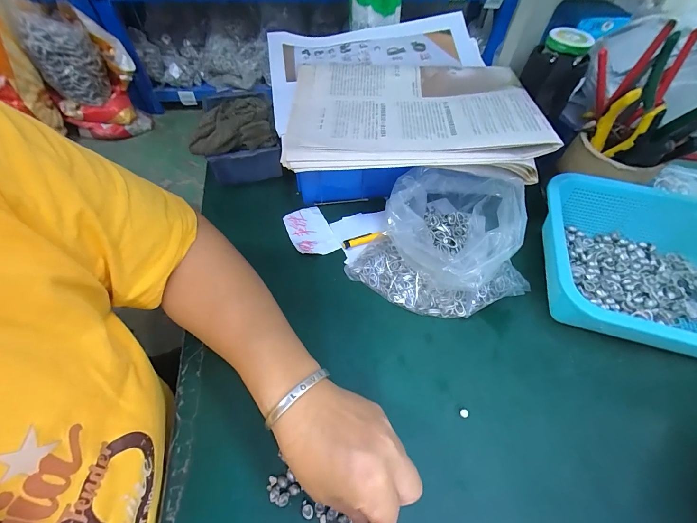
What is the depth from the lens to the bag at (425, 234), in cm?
33.5
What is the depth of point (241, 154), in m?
0.38
